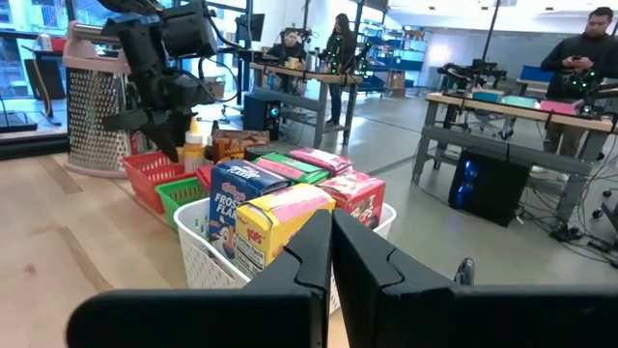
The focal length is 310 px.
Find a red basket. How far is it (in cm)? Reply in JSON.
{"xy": [155, 163], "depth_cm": 49.7}
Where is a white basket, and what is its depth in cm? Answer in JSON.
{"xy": [213, 274], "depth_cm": 25.4}
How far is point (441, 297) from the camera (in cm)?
3.8
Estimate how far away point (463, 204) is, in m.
2.031
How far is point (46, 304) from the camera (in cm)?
28.0
